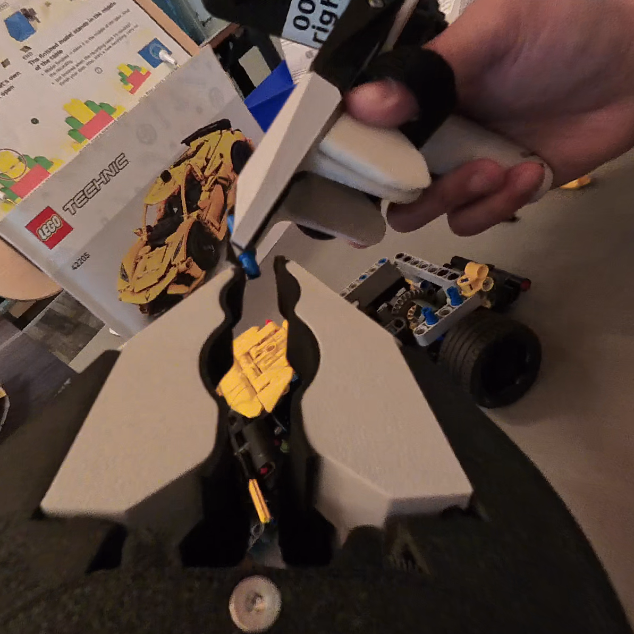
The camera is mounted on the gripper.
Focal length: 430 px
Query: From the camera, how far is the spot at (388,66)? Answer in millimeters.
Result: Around 154 millimeters.
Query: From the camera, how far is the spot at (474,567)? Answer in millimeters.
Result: Around 61 millimeters.
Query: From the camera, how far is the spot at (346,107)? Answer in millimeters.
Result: Around 155 millimeters.
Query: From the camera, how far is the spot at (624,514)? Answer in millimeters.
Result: Around 176 millimeters.
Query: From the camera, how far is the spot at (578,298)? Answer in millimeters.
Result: Around 247 millimeters.
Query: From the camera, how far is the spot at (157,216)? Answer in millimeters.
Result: Around 378 millimeters.
